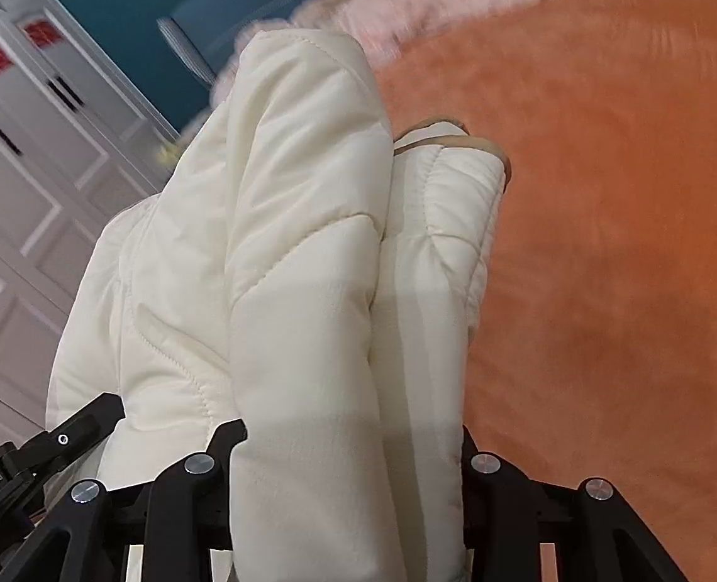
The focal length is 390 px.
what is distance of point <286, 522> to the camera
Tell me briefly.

Around 66 millimeters.

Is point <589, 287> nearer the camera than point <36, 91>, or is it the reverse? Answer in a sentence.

Point <589, 287> is the nearer one.

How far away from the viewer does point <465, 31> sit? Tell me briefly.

Roughly 788 millimeters from the viewpoint.

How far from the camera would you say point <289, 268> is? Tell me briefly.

Depth: 95 millimeters.

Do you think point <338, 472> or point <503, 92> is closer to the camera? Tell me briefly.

Point <338, 472>, by the look of it.

